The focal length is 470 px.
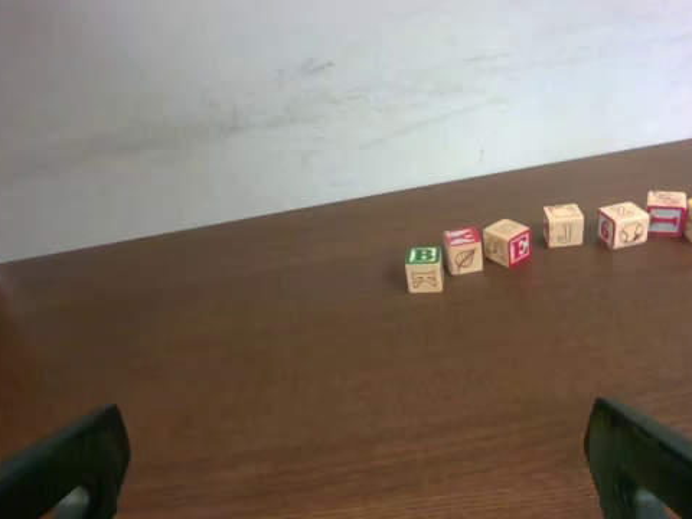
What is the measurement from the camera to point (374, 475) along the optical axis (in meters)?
0.274

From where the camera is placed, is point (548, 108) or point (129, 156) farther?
point (129, 156)

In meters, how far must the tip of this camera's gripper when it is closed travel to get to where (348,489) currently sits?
0.200

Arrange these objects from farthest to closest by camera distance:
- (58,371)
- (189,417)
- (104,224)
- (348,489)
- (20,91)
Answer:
(104,224) > (20,91) > (58,371) > (189,417) > (348,489)

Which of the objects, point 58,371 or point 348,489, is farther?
point 58,371

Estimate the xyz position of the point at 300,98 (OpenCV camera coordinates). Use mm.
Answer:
(-54, -193, 566)

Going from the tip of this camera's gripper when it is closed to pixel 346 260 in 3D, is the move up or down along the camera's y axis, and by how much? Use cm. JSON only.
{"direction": "up", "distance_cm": 3.3}

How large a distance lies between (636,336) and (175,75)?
0.542 metres

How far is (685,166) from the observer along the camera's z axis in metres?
0.523

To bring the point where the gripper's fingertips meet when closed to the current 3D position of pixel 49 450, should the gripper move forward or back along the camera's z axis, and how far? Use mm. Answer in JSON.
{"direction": "back", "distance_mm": 22}

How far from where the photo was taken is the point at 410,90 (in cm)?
55.8

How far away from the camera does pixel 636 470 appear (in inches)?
3.00

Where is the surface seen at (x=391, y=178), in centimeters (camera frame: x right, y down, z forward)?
(6.0, -10.7, 61.7)

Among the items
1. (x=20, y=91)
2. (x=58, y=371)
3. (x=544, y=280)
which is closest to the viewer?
(x=544, y=280)

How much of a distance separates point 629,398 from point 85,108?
638mm

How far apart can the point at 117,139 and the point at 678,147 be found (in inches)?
27.72

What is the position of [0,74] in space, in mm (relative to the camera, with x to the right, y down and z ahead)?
(-409, -220, 563)

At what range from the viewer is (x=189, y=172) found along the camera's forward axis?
2.027 ft

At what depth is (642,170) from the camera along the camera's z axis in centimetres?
53.4

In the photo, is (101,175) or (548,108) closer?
(548,108)

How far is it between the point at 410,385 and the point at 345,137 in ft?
1.180

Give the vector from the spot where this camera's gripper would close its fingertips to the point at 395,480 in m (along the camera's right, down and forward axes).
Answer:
(0.027, 0.094, 0.173)

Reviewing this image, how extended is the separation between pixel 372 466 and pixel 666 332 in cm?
22.5

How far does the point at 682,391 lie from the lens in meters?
0.278

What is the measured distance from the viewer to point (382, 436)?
29.7 centimetres

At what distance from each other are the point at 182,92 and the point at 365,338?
385 mm

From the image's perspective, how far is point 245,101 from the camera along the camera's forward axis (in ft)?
1.869
